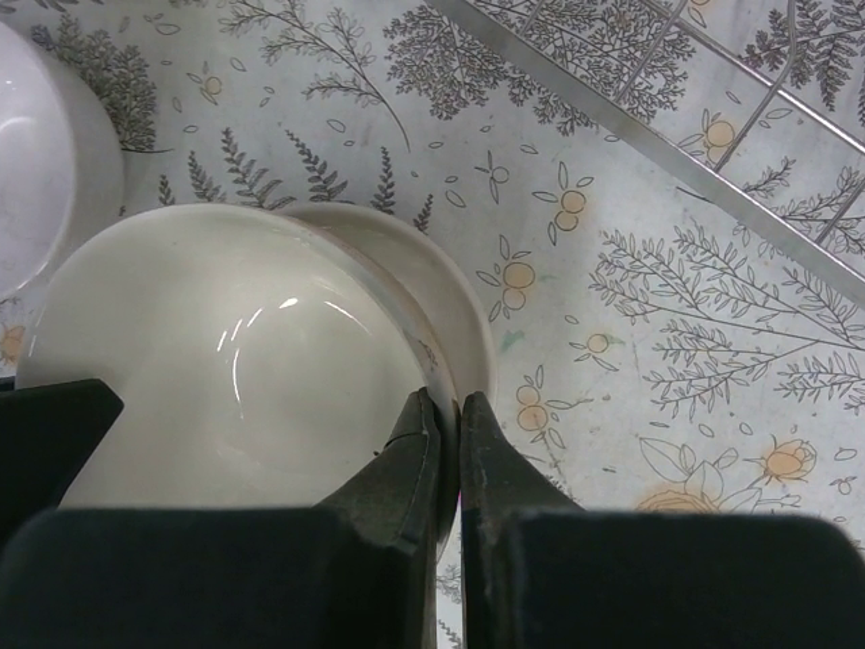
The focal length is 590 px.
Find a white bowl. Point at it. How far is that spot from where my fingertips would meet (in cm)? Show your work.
Where the fingertips would meet: at (452, 403), depth ~ 14.9 cm
White bowl: at (253, 337), depth ~ 18.4 cm
Forward = object depth - fingertip depth = 18.4 - 14.9 = 3.5 cm
Right of the fingertips ~ -6.3 cm
Down from the fingertips ~ -1.6 cm
Straight-line distance = sqrt(forward**2 + right**2 + down**2) = sqrt(3.5**2 + (-6.3)**2 + (-1.6)**2) = 7.4 cm
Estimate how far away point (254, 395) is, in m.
0.19
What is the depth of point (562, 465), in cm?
25.1
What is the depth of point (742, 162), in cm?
22.4
